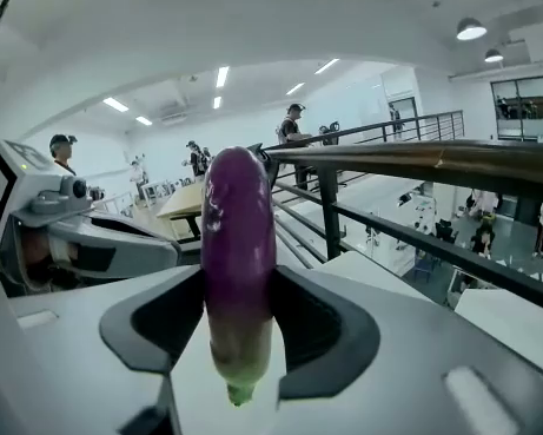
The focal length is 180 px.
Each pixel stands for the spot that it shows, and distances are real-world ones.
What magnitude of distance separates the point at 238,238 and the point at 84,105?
2.74 m

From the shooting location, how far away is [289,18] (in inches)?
58.26

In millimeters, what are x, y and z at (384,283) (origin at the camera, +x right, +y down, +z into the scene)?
(237, 144, 354)

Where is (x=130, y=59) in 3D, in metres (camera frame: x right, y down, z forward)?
(-1.555, -1.726, 1.098)

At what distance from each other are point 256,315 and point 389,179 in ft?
12.00

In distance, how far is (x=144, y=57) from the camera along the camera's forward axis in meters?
1.16

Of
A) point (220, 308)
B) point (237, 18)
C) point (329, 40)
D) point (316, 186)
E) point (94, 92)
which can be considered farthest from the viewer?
point (316, 186)

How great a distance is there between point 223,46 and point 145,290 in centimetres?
252.0

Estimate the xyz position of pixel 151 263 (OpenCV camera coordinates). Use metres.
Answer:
(-0.095, 0.041, 0.126)

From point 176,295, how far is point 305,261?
4.066 ft

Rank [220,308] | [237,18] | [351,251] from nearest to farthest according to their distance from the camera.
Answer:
[220,308]
[351,251]
[237,18]

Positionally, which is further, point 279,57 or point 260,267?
point 279,57

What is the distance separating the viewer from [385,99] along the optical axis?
13.027 feet

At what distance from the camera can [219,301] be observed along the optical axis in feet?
0.31

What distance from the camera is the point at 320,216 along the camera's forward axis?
7.963 feet

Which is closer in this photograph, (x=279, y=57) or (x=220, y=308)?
(x=220, y=308)

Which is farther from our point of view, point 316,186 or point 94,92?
point 316,186

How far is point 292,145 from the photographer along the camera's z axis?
6.087 ft

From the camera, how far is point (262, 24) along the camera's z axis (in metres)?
1.44

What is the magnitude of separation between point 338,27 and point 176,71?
2.52m

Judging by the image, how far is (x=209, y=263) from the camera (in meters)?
0.09

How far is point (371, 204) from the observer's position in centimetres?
292.4

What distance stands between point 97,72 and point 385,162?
2.73 meters
